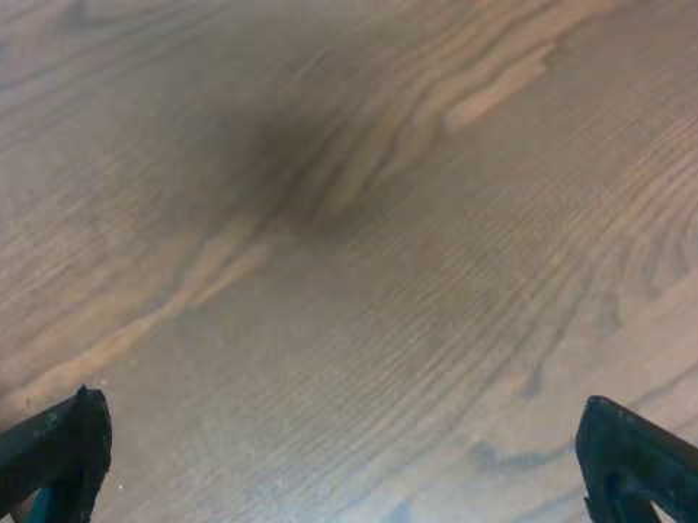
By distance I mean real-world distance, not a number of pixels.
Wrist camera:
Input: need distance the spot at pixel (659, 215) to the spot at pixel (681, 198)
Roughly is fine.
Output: 2 centimetres
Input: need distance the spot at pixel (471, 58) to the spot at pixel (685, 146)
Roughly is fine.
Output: 17 centimetres
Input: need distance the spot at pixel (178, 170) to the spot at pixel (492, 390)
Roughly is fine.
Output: 27 centimetres
